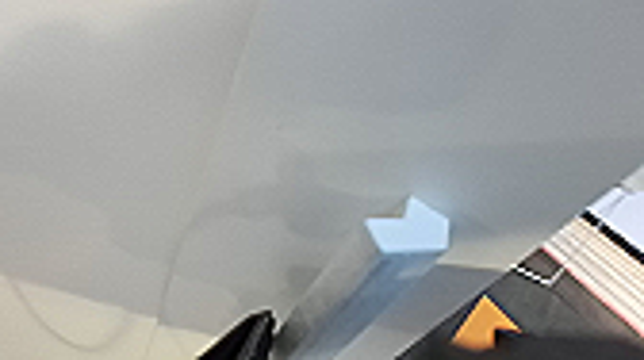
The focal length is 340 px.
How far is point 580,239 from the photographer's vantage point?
9.813ft

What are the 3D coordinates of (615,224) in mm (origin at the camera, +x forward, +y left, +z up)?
(3243, -2829, -331)

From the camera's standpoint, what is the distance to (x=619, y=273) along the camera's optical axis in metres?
2.829

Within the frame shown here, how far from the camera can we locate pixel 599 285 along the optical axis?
8.393ft

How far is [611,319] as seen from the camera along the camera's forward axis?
7.429 feet

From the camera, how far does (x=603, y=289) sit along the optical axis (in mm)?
2529

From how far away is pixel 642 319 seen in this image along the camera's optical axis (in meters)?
2.430

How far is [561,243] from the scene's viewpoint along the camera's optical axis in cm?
273.5

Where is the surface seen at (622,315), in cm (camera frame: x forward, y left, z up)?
(236.3, -211.4, -87.9)

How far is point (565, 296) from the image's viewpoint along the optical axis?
7.303 ft

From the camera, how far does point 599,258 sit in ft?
9.532
